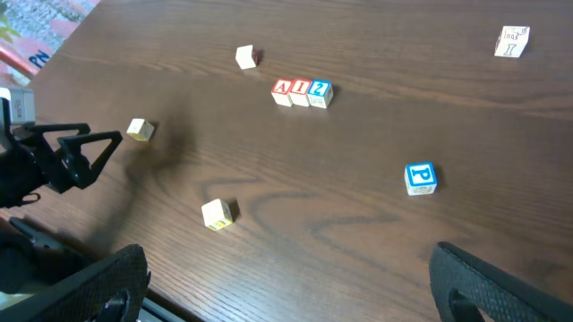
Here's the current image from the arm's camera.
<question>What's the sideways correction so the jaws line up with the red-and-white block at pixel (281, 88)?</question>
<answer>left by 0.007 metres</answer>
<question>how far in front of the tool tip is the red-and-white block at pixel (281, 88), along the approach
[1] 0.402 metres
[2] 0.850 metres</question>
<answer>[1] 0.402 metres</answer>
